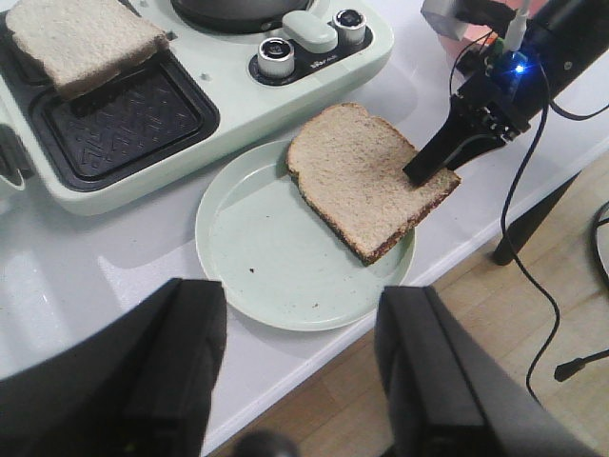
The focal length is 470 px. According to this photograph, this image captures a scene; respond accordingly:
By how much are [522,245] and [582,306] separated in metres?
0.227

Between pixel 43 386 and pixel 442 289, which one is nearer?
pixel 43 386

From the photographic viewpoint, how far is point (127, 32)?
1.402 feet

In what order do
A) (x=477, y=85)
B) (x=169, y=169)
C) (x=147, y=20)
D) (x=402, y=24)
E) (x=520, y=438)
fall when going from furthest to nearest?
(x=402, y=24)
(x=147, y=20)
(x=169, y=169)
(x=477, y=85)
(x=520, y=438)

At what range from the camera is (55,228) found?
0.406 m

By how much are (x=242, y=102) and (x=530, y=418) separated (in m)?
0.376

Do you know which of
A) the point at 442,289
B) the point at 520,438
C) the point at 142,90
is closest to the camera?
the point at 520,438

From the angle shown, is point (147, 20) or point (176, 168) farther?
point (147, 20)

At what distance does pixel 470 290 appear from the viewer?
1.215m

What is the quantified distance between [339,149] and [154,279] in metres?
0.195

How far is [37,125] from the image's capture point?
1.283 feet

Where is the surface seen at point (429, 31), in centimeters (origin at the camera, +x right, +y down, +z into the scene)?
(15.0, -21.2, 56.7)

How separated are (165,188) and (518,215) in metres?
0.326

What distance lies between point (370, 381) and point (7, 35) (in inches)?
37.81

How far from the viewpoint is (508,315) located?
1.181 meters

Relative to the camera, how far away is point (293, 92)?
1.386 feet

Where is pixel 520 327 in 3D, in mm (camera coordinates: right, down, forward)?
(535, 297, 1167)

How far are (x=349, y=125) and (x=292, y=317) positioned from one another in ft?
0.605

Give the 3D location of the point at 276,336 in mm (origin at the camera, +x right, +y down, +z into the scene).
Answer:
(-22, 101, 364)

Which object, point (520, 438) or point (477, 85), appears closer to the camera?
point (520, 438)

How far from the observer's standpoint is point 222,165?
447 millimetres

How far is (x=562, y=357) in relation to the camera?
3.709ft

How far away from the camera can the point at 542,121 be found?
0.364 m
